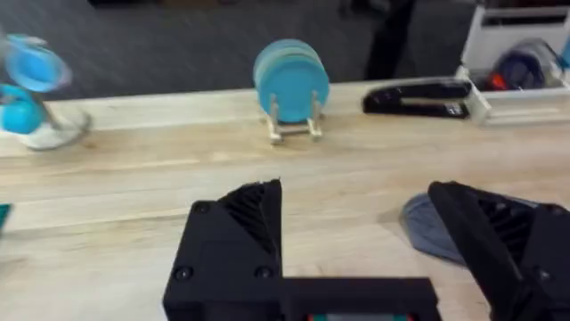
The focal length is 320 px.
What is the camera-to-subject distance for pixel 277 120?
0.563 metres

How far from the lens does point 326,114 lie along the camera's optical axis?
1.932ft

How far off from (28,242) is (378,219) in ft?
1.520

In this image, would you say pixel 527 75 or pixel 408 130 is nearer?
pixel 408 130

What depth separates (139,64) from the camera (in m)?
2.249

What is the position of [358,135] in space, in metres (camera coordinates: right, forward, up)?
(0.130, 0.553, 0.048)

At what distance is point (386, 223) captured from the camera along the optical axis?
444 mm

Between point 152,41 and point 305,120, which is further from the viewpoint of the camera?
point 152,41

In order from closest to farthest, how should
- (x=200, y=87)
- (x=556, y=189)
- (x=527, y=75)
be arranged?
(x=556, y=189) → (x=527, y=75) → (x=200, y=87)

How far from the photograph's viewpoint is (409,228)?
0.409 metres

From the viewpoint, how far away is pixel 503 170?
1.658ft

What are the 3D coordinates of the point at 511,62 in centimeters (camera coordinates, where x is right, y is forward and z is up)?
(41.4, 58.6, 18.2)

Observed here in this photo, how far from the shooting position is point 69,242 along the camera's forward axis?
0.420 meters

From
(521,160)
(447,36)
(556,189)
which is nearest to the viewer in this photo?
(556,189)

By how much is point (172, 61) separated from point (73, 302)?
217.1 cm

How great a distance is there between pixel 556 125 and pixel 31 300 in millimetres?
829

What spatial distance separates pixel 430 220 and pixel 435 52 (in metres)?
2.221

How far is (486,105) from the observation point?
540mm

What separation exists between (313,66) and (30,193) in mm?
456

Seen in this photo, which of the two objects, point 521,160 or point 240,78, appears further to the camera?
point 240,78

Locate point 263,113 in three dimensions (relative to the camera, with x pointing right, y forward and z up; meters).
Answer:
(-0.035, 0.587, 0.091)

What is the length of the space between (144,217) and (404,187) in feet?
1.229

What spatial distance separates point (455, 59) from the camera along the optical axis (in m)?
2.177
